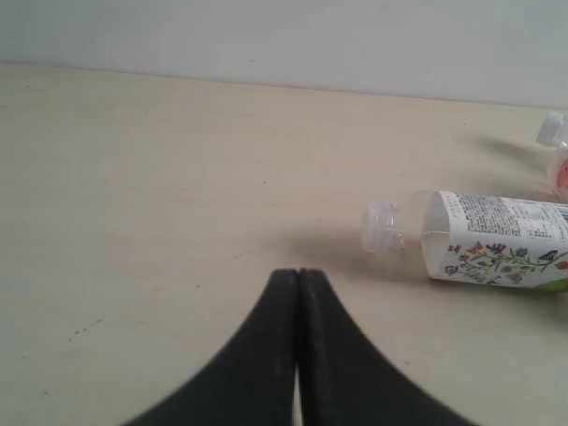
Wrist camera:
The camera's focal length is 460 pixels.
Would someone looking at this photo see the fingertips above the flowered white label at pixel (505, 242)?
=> No.
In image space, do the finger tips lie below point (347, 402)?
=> No.
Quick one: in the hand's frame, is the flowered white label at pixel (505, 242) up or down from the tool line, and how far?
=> Move 0.089 m down.
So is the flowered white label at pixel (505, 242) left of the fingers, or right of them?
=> Right, that's it.
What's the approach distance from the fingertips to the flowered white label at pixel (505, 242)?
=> Around 0.201 m to go.
